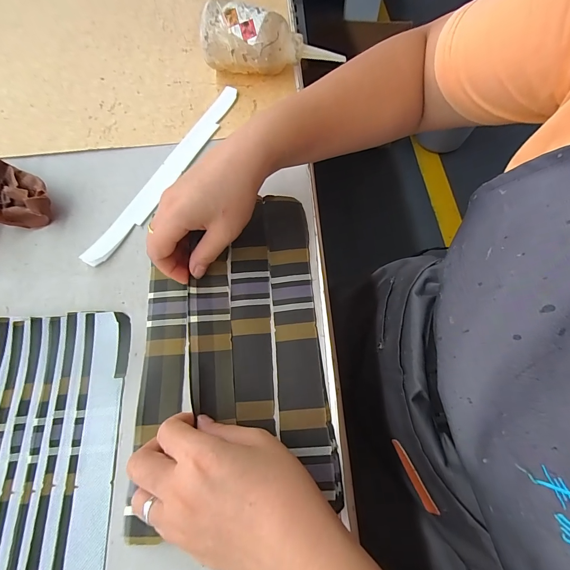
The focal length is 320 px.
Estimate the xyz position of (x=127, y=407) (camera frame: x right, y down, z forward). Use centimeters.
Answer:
(-12.6, 9.8, 25.2)

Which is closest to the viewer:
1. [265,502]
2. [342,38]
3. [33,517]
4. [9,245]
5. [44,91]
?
[265,502]

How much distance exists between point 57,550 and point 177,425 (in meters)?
0.13

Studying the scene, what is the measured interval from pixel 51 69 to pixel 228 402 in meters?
0.49

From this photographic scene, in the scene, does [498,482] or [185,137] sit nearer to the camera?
[498,482]

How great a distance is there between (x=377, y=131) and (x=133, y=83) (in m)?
0.32

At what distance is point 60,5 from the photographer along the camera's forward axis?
0.47m

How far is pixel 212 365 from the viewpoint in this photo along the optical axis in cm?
25.8

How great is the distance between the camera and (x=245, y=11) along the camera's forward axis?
0.34m

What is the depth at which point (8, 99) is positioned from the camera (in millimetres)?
401

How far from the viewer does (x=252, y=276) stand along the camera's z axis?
0.944 ft

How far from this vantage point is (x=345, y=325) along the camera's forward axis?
17.30 inches

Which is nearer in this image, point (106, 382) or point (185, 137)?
point (106, 382)

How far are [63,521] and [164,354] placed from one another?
0.13 metres

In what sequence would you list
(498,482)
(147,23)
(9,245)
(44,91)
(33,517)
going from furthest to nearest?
1. (147,23)
2. (44,91)
3. (9,245)
4. (33,517)
5. (498,482)

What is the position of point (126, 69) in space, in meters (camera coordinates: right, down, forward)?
(-0.208, -0.282, 0.414)

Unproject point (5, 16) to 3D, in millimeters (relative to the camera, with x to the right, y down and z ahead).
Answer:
(-400, -384, 452)

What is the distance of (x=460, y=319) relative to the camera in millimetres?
211

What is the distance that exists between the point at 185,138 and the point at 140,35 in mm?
215

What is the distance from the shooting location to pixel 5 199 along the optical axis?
12.55 inches

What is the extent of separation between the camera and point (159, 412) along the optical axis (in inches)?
9.82

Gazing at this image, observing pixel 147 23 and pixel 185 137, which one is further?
pixel 147 23
